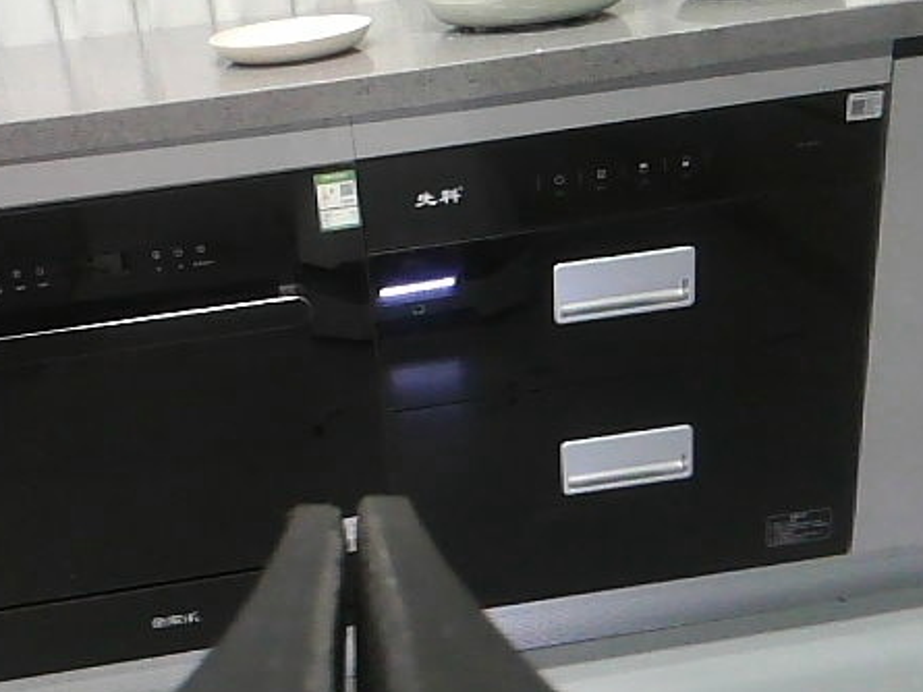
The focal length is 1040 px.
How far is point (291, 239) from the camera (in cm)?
113.6
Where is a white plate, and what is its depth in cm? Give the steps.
Pixel: (283, 46)
Edges: (219, 50), (365, 29)
Size in pixels = sqrt((365 - 219)^2 + (50 - 29)^2) = 148 px
Physical size: about 16.7 cm
Distance from the camera = focal length * physical size / size in pixels = 1040 * 16.7 / 148 = 117.4 cm
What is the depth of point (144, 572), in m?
1.28
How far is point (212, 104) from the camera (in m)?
1.06
